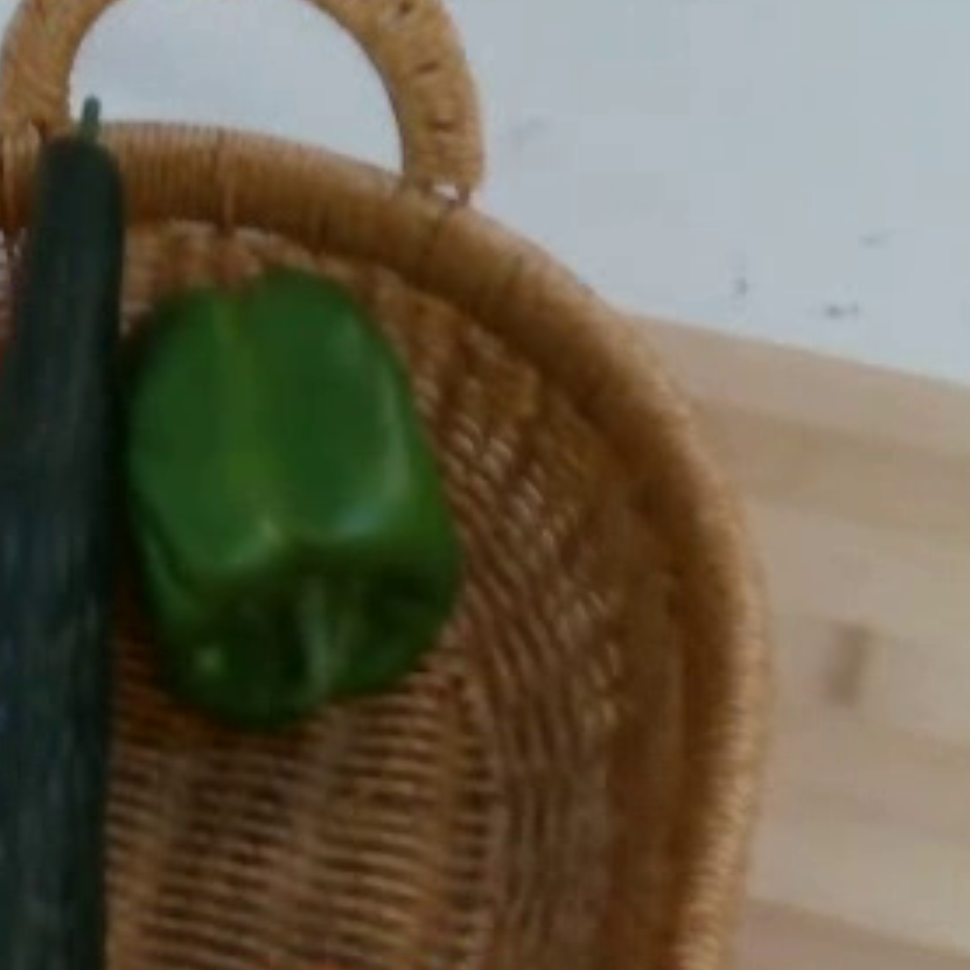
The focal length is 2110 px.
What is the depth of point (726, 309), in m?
0.529
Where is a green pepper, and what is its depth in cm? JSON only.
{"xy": [292, 523], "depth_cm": 41.0}
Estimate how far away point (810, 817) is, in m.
0.452
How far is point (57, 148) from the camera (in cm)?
44.4
